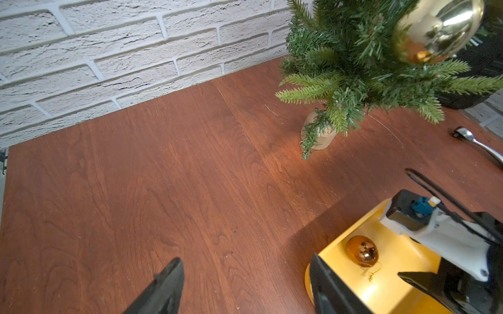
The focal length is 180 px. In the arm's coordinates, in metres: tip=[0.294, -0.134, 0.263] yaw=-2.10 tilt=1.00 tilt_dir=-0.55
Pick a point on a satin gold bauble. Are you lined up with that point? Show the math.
Satin gold bauble: at (437, 28)
Where the gripper would land if lowered straight down: (243, 268)
Error right in the picture ≈ 0.157 m
Error up in the picture ≈ 0.159 m
Picture right, in the arm's axes = (cos(yaw), sin(yaw)) = (cos(-2.10), sin(-2.10)) = (-0.505, -0.863)
Picture up, in the arm's axes = (-sin(yaw), cos(yaw)) = (0.863, -0.505)
Move = error right · picture right + error up · picture up = 0.157 · (-0.505, -0.863) + 0.159 · (0.863, -0.505) = (0.058, -0.216) m
Target = tip + move = (0.294, -0.134) + (0.058, -0.216) = (0.352, -0.350) m
Length of the move = √(0.058² + (-0.216)²) = 0.224 m
Lined up (within 0.02 m)? 0.224 ≥ 0.02, so no
